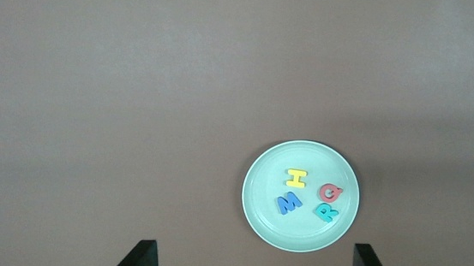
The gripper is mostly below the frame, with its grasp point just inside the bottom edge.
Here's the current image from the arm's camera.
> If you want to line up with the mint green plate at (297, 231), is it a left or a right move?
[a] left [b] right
b
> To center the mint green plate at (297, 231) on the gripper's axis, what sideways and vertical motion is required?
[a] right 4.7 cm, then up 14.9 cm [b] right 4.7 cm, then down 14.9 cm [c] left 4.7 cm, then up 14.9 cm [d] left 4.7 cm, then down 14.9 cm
b
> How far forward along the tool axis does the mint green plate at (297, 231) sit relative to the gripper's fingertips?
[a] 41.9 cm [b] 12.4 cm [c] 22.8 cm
a
